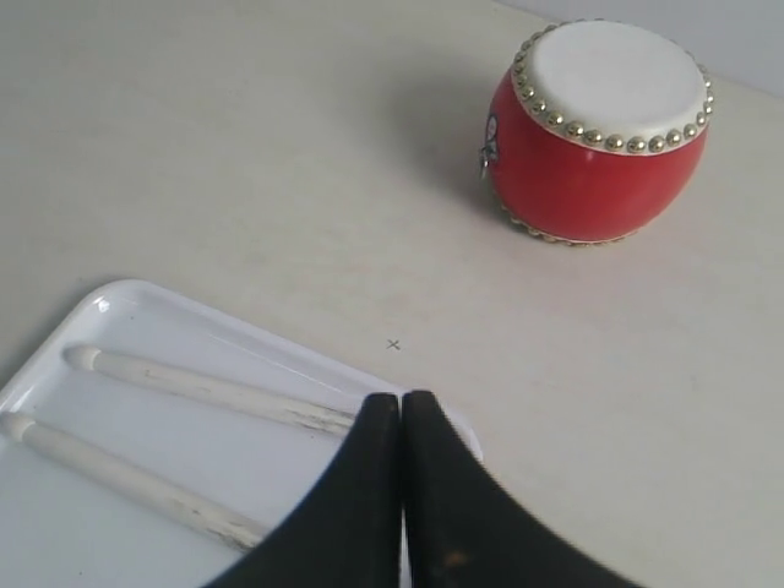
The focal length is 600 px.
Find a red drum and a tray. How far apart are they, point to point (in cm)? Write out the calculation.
Red drum: pixel (603, 104), depth ≈ 35.4 cm
Tray: pixel (69, 532), depth ≈ 31.1 cm
Difference across the image ≈ 36.9 cm
Depth difference = 35.4 − 31.1 = 4.3 cm
Total distance = √(difference across the image² + depth difference²) = √(36.9² + 4.3²) = 37.1 cm
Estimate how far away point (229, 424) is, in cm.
34.5
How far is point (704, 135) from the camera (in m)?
0.37
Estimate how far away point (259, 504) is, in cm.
32.1
